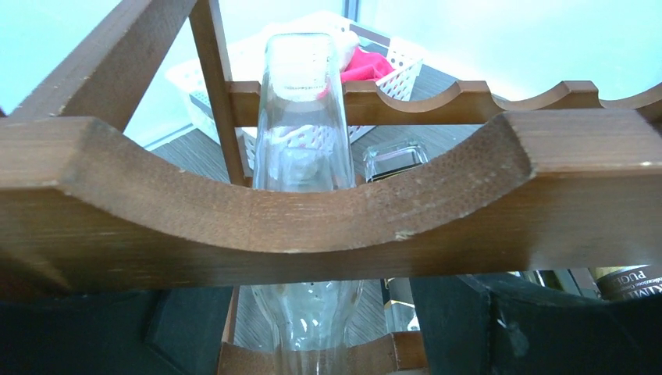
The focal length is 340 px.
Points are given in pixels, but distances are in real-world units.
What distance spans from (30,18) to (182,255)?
1.494 ft

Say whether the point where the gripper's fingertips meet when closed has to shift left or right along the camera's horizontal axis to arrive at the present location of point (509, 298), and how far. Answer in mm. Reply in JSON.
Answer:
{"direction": "right", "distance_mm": 40}

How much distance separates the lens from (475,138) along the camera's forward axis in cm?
6.1

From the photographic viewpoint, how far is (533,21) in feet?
1.62

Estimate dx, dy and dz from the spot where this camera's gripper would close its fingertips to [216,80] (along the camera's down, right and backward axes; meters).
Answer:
(-0.098, -0.076, -0.092)

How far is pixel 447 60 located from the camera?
0.61m

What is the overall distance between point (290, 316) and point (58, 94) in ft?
0.32

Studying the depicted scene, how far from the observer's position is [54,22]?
37.0 centimetres

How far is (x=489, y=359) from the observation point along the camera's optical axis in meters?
0.07

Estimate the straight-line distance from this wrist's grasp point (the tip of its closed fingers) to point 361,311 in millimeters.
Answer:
175

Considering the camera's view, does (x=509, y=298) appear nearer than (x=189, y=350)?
Yes

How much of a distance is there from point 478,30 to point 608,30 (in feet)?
0.56

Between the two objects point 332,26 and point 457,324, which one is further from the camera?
point 332,26

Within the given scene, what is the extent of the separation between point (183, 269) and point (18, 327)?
25 millimetres

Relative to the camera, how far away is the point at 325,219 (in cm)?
6.5

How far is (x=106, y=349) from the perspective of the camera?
6.1 centimetres

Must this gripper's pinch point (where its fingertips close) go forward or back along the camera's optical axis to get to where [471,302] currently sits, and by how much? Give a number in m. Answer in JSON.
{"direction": "back", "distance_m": 0.068}

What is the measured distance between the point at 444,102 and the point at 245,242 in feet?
0.86

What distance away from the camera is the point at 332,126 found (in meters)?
0.15

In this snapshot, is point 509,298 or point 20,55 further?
point 20,55

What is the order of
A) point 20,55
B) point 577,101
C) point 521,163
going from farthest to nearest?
point 20,55 → point 577,101 → point 521,163

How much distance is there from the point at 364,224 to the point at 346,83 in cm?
23.1

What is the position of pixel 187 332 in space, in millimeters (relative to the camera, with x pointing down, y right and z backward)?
(40, -39, -95)

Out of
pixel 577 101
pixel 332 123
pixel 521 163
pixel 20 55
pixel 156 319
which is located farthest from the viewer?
pixel 20 55

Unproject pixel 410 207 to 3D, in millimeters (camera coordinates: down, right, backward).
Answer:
(3, 16, -63)

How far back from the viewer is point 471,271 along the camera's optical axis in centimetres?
7.4

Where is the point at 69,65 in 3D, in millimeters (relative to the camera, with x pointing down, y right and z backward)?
(-37, -75, -97)
